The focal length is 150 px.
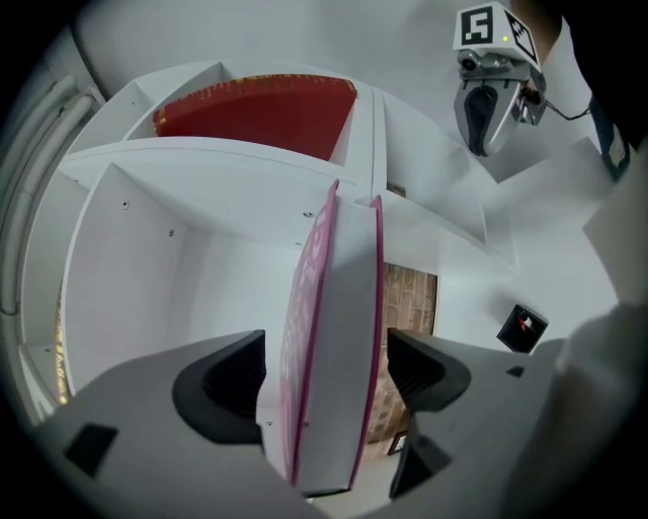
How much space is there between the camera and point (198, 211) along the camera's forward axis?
0.660 ft

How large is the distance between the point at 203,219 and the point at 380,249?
0.306 meters

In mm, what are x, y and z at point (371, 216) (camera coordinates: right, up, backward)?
(31, 29, -103)

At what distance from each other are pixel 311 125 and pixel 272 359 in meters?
0.452

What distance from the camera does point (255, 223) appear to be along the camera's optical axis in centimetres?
22.9

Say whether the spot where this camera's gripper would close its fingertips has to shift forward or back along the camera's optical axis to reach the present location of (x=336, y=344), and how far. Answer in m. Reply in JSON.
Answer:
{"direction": "back", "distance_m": 0.034}

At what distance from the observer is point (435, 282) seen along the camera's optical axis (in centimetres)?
53.6

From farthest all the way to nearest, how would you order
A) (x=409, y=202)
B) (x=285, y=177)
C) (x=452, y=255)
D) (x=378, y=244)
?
(x=452, y=255)
(x=409, y=202)
(x=285, y=177)
(x=378, y=244)

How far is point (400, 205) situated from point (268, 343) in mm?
348

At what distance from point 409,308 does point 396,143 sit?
509 millimetres

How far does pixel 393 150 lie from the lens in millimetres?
334

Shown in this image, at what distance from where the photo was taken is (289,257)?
340 mm

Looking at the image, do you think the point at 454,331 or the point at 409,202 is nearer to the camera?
the point at 409,202

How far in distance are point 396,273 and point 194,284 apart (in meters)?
0.570

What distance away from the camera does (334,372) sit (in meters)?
0.072

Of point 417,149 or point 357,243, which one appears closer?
point 357,243

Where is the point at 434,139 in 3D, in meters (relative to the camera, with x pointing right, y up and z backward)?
(0.259, 0.284, -0.266)

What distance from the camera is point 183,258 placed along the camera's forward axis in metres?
0.273

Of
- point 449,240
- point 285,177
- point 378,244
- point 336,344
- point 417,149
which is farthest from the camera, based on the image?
point 417,149

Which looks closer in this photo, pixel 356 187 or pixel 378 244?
pixel 378 244

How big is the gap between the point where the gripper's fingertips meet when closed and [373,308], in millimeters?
39

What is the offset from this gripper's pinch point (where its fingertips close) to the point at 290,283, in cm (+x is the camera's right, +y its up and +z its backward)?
(-8.9, -0.3, -21.9)

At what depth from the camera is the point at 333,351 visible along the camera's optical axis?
75 mm

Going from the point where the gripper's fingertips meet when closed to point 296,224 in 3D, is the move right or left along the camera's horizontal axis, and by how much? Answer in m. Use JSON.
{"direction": "left", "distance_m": 0.052}

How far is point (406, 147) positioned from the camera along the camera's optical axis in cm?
31.5

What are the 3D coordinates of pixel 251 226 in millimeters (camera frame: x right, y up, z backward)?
(-128, 53, -244)

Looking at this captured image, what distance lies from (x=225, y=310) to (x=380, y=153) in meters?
0.387
